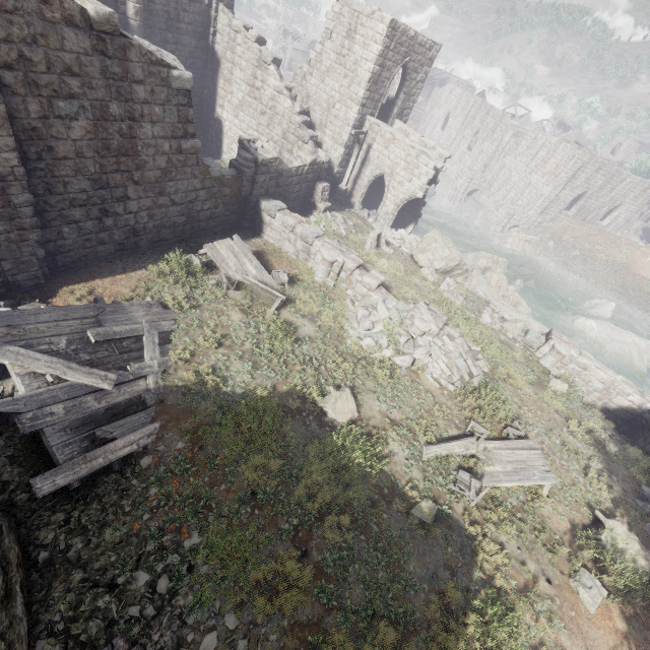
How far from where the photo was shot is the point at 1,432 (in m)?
6.66

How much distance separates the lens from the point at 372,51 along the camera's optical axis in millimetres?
18062

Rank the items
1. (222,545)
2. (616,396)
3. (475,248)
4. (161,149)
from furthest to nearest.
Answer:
(475,248), (616,396), (161,149), (222,545)

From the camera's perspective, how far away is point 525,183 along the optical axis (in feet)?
127

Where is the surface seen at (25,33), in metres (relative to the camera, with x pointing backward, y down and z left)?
(-6.71, -6.03, 6.18)

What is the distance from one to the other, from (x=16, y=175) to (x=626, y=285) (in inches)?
1785

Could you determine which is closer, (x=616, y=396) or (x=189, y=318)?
(x=189, y=318)

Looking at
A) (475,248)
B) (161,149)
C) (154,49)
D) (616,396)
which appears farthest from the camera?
(475,248)

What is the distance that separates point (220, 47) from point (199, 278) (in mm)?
15322

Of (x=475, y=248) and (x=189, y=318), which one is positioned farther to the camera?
(x=475, y=248)

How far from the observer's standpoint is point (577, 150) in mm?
33781

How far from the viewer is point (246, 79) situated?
1820cm

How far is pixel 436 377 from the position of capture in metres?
11.7

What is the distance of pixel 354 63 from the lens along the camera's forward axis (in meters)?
19.0

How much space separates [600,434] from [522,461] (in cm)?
515

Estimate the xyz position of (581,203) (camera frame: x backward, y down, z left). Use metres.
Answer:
(-38.66, -14.44, -30.50)

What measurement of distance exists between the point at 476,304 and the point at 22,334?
17.6 meters

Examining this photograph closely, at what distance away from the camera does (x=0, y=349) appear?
21.0 feet

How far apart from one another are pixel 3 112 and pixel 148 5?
13.8 metres

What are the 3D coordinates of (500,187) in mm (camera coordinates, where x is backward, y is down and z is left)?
(-41750, -17679, -22506)

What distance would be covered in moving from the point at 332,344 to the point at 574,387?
1169 centimetres

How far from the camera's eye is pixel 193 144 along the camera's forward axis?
36.5 feet

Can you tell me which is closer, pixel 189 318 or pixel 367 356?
pixel 189 318
